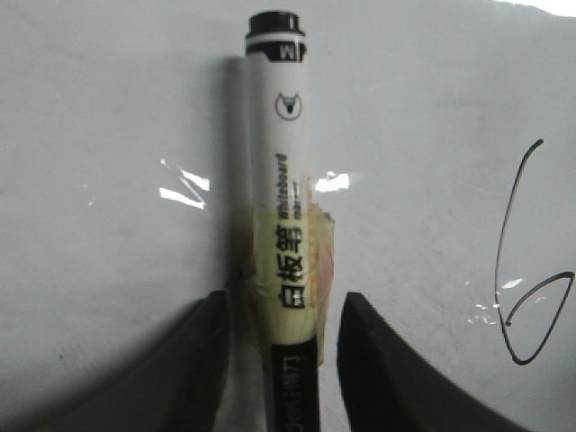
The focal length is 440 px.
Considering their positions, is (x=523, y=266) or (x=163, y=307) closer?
(x=163, y=307)

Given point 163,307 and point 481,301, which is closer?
point 163,307

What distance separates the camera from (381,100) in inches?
5.86

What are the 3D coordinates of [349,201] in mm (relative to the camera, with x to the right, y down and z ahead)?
(20, 1, 146)

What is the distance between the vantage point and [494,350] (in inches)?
7.49

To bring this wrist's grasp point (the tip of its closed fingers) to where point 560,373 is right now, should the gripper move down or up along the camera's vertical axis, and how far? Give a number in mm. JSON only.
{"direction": "down", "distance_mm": 51}

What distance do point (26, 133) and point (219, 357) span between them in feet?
0.235

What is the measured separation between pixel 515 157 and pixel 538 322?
0.256ft

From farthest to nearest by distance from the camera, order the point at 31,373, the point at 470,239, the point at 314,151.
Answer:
the point at 470,239 > the point at 314,151 > the point at 31,373

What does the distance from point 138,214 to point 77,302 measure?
26 mm

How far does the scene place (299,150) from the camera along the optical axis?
0.105 meters

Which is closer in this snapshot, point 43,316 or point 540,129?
point 43,316

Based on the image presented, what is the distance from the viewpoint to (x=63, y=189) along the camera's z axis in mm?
107

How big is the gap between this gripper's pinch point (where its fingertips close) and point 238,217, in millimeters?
33

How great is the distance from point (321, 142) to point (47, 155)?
0.076 m

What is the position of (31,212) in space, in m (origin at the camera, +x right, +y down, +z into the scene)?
(-0.060, 0.003, 0.104)

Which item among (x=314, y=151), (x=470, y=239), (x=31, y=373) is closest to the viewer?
(x=31, y=373)

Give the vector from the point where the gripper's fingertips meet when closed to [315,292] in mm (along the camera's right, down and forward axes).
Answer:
(7, -10, -7)

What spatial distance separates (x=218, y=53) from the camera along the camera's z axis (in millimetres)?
121

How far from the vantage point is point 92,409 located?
0.066 m

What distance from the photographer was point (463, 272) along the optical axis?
177 millimetres

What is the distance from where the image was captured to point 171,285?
0.121 metres

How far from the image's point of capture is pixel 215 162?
0.123 metres

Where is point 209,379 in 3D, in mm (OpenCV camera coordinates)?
(-19, 43, 106)

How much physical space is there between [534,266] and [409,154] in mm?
89

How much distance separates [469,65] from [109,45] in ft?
0.412

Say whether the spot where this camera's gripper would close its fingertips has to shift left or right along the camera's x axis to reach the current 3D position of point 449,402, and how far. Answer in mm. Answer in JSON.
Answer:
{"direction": "right", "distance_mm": 26}
